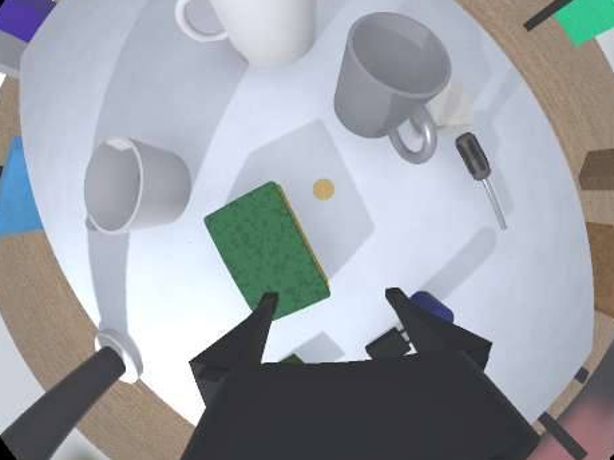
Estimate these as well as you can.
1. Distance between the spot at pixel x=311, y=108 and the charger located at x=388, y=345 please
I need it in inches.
I'd say 9.9 inches.
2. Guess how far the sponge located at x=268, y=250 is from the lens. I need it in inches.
Depth: 7.3 inches.
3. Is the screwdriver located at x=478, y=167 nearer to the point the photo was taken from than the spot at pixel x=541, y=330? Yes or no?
Yes.
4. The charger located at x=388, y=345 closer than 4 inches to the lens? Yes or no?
No.
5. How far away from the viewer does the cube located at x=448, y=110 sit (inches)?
It's roughly 6.2 inches from the lens.
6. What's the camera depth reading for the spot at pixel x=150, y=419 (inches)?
Roughly 41.7 inches.
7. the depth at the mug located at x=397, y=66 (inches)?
Roughly 6.3 inches from the viewpoint.
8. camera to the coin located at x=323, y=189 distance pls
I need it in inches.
Approximately 8.4 inches.
